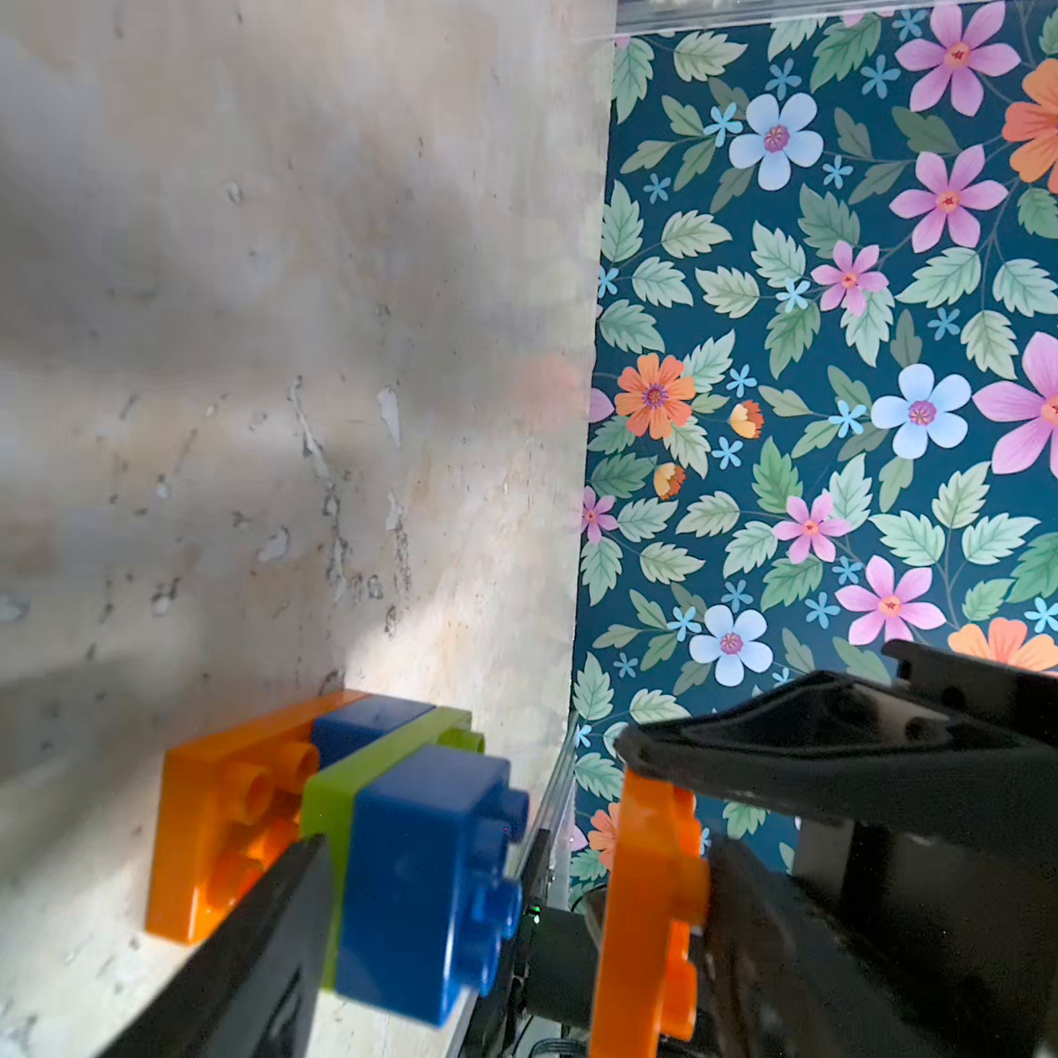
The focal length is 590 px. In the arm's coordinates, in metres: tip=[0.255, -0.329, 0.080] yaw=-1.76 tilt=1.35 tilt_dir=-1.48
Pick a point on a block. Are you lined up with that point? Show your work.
Block: at (432, 905)
Where the gripper would land if lowered straight down: (524, 867)
Gap right in the picture ≈ -0.011 m
Gap up in the picture ≈ 0.001 m
Picture right, in the arm's axes = (cos(yaw), sin(yaw)) = (cos(-1.76), sin(-1.76)) = (-0.188, -0.982)
Picture up, in the arm's axes = (-sin(yaw), cos(yaw)) = (0.982, -0.188)
Move = gap right × picture right + gap up × picture up = -0.011 × (-0.188, -0.982) + 0.001 × (0.982, -0.188) = (0.003, 0.011) m
Goal = tip + move = (0.255, -0.329) + (0.003, 0.011) = (0.258, -0.318) m
Length of the move = √(0.003² + 0.011²) = 0.011 m
Lined up (within 0.02 m)? 0.011 < 0.02, so yes
